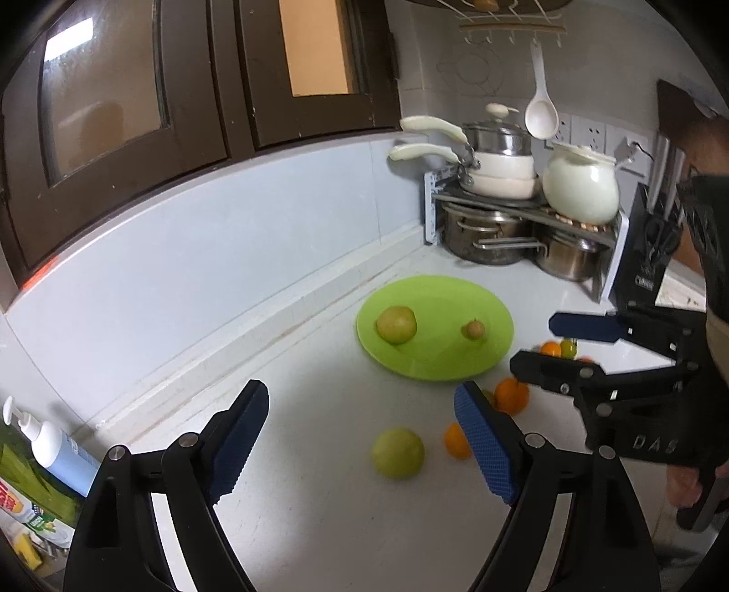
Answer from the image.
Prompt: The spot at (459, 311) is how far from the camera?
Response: 41.4 cm

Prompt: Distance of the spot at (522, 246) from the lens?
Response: 44.0 cm

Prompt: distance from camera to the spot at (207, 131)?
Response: 28.7 cm

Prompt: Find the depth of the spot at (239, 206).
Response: 31.1 cm

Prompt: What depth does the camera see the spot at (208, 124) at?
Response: 28.2 cm

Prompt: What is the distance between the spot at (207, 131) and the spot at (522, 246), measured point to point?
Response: 54.6 cm

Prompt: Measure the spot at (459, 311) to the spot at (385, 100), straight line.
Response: 46.7 cm

